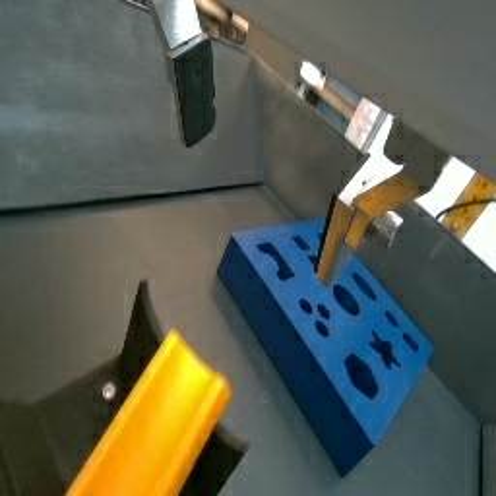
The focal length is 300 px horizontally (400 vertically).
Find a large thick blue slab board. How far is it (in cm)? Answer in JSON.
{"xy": [349, 355], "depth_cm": 34.2}
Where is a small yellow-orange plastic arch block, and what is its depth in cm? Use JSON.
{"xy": [157, 436], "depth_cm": 18.9}
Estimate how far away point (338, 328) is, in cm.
35.9
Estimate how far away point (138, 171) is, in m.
0.415
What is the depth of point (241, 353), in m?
0.338
